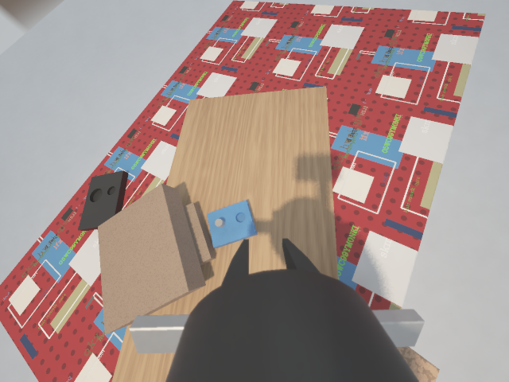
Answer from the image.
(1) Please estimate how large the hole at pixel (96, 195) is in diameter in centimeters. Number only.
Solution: 2.5
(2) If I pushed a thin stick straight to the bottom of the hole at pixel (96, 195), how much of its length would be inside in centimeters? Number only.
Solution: 0.6
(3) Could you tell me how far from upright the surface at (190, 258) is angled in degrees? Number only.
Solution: 10
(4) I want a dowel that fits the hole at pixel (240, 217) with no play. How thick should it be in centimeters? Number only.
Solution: 1.4
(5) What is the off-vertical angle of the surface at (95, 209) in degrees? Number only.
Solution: 90
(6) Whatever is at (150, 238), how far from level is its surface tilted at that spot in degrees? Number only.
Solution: 10
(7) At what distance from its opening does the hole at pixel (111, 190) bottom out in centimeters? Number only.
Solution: 0.4
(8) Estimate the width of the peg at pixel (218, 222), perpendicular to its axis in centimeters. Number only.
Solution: 1.1
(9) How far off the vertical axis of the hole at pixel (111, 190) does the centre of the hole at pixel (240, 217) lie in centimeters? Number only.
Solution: 24.0
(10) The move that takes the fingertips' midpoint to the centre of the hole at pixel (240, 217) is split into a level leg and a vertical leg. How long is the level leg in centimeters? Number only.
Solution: 6.3
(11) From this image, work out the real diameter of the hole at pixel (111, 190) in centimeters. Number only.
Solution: 1.6
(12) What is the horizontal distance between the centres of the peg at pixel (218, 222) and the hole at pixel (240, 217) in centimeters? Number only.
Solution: 2.9
